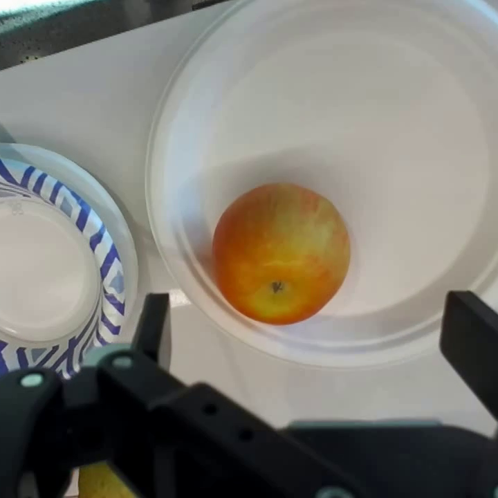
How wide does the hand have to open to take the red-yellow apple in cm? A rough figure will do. 7 cm
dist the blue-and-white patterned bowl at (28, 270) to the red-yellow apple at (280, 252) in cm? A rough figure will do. approx 18 cm
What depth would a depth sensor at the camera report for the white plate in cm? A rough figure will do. It's roughly 28 cm from the lens.
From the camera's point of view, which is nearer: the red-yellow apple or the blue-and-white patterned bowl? It's the red-yellow apple.
